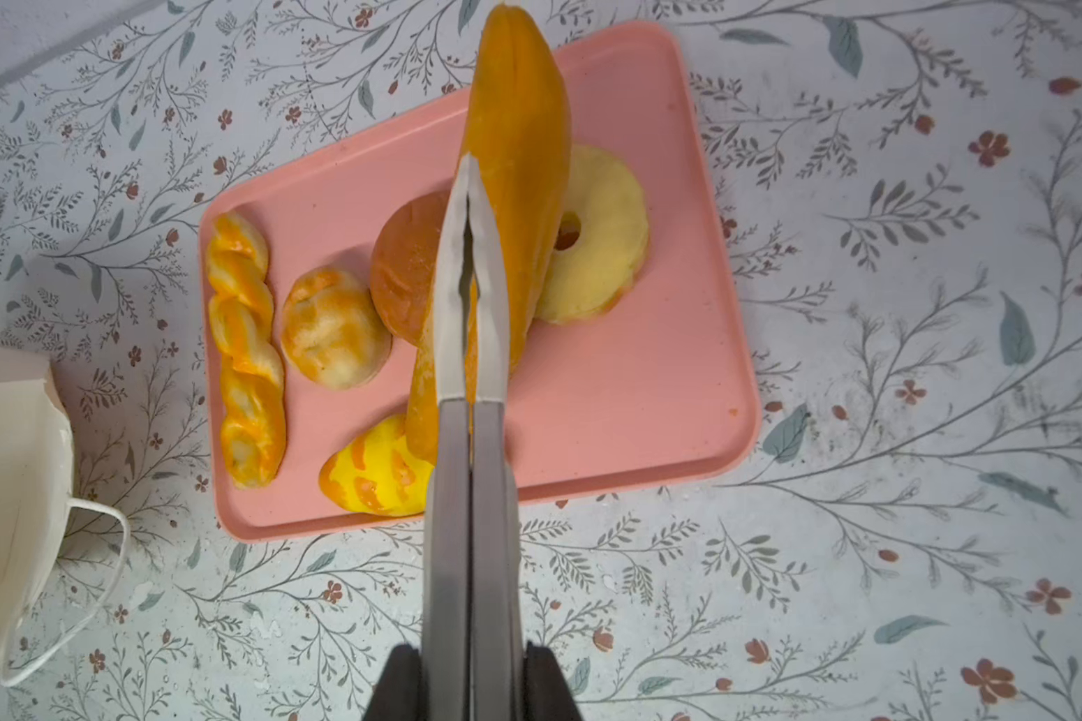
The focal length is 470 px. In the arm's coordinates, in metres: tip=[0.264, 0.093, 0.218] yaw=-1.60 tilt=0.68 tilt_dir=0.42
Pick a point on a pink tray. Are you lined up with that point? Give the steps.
Pink tray: at (634, 394)
Going straight down, the gripper lands at: (470, 674)
Offset right in the image ≈ 0.036 m
Offset up in the image ≈ 0.083 m
Image right, in the arm's axes = (cos(yaw), sin(yaw)) = (cos(-1.60), sin(-1.60)) = (-0.029, -1.000)
Image up, in the arm's axes = (-sin(yaw), cos(yaw)) = (1.000, -0.029)
Move = offset right × image right + offset up × image up = 0.036 × (-0.029, -1.000) + 0.083 × (1.000, -0.029) = (0.082, -0.038) m
Target = tip + move = (0.264, 0.093) + (0.082, -0.038) = (0.346, 0.055) m
Length of the move = √(0.082² + (-0.038)²) = 0.090 m
Lined up (within 0.02 m)? 0.090 ≥ 0.02, so no
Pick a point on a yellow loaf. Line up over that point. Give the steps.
Yellow loaf: at (518, 123)
Going straight down, the gripper lands at: (470, 674)
Offset right in the image ≈ -0.005 m (measured in the arm's xy plane; from this camera angle, the point appears right of the landing spot)
Offset up in the image ≈ 0.167 m
Image right, in the arm's axes = (cos(yaw), sin(yaw)) = (cos(-1.60), sin(-1.60)) = (-0.029, -1.000)
Image up, in the arm's axes = (-sin(yaw), cos(yaw)) = (1.000, -0.029)
Move = offset right × image right + offset up × image up = -0.005 × (-0.029, -1.000) + 0.167 × (1.000, -0.029) = (0.167, 0.000) m
Target = tip + move = (0.264, 0.093) + (0.167, 0.000) = (0.431, 0.093) m
Length of the move = √(0.167² + 0.000²) = 0.167 m
Lined up before the move (within 0.02 m)? 0.167 ≥ 0.02, so no
